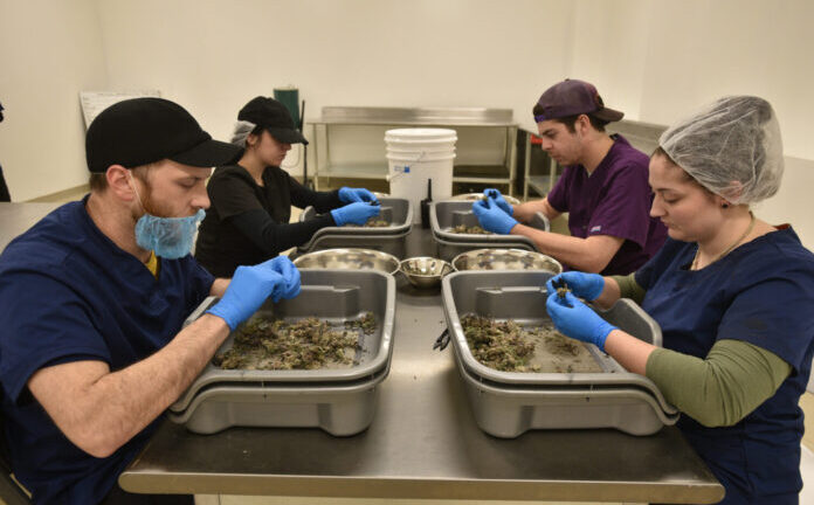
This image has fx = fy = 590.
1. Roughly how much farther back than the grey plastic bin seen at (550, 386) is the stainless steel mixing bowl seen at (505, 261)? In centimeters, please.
68.8 centimeters
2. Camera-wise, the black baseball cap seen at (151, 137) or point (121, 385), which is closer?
point (121, 385)
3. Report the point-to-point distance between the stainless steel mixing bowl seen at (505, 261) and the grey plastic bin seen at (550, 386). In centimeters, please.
71.4 centimeters
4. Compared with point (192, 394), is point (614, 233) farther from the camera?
yes
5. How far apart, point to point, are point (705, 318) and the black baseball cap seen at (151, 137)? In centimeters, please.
105.7 centimeters
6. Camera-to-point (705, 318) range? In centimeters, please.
106.6 centimeters
